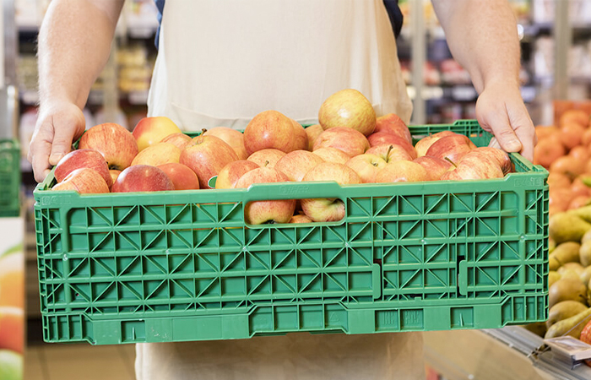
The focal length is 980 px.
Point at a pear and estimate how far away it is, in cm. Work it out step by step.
Pixel: (566, 291)
Opposite edges: (548, 294), (586, 289)
Span in pixels = √((586 - 548)² + (294 - 289)²) = 38 px
Actual span ≈ 6.7 cm
Depth = focal length × actual span / span in pixels = 980 × 6.7 / 38 = 172.8 cm
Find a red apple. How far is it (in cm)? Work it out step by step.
Pixel: (142, 180)
Opposite edges: (115, 181), (170, 179)
Span in pixels = √((170 - 115)² + (181 - 179)²) = 55 px
Actual span ≈ 6.4 cm
Depth = focal length × actual span / span in pixels = 980 × 6.4 / 55 = 114.0 cm
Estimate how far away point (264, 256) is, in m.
1.07
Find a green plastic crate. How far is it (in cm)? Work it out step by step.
Pixel: (296, 264)
Opposite edges: (39, 273), (545, 247)
Span in pixels = √((545 - 39)² + (273 - 247)²) = 507 px
Actual span ≈ 56.0 cm
Depth = focal length × actual span / span in pixels = 980 × 56.0 / 507 = 108.2 cm
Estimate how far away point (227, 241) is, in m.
1.07
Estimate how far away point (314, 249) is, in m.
1.08
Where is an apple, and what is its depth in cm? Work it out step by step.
Pixel: (273, 133)
Opposite edges: (244, 132), (306, 134)
Span in pixels = √((306 - 244)² + (134 - 132)²) = 62 px
Actual span ≈ 8.8 cm
Depth = focal length × actual span / span in pixels = 980 × 8.8 / 62 = 139.1 cm
